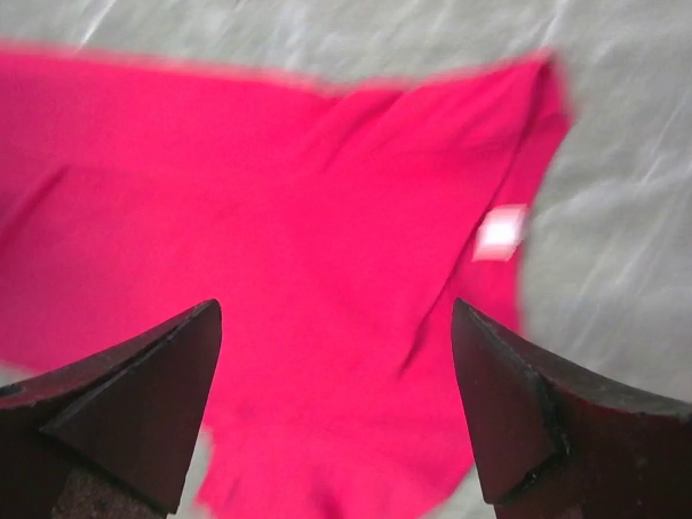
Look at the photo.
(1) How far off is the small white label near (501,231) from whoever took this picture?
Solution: 32.2 centimeters
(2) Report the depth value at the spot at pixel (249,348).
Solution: 37.9 centimeters
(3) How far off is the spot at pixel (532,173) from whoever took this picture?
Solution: 31.3 centimeters
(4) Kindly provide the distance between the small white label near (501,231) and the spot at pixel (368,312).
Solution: 11.6 centimeters
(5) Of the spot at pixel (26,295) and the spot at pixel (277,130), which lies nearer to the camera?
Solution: the spot at pixel (277,130)
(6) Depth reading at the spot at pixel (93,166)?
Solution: 41.3 centimeters
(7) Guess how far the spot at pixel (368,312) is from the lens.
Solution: 35.2 centimeters
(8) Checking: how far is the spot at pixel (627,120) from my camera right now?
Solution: 29.6 centimeters
